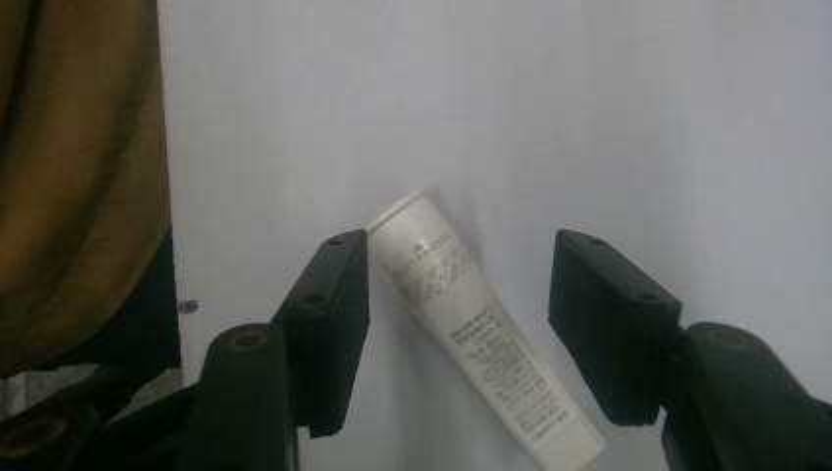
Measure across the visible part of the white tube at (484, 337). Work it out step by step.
Actual size ≈ 1.8 cm
Edge pixels: (456, 359), (511, 318)
Apparent size = √((511 − 456)² + (359 − 318)²) = 69 px
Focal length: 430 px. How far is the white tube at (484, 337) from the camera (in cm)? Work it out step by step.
Distance from the camera = focal length × actual size ÷ apparent size = 430 × 1.8 ÷ 69 = 11.2 cm
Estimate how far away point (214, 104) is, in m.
0.13
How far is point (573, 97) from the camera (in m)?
0.14
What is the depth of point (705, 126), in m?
0.14
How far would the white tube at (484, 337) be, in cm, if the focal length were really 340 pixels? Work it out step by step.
Distance from the camera = focal length × actual size ÷ apparent size = 340 × 1.8 ÷ 69 = 8.9 cm
